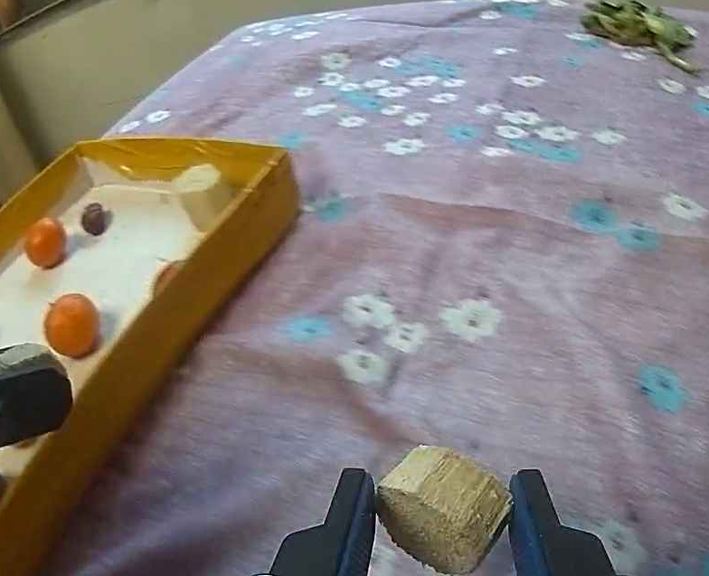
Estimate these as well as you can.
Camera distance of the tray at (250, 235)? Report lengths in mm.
I'd say 293 mm.
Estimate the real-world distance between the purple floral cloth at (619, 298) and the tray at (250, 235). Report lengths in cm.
Close to 18.7 cm.
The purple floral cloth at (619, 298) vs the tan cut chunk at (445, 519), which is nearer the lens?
It's the tan cut chunk.
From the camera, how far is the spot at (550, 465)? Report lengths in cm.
18.0 cm from the camera.
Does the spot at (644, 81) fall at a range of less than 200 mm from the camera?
No.
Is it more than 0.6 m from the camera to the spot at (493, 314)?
No.
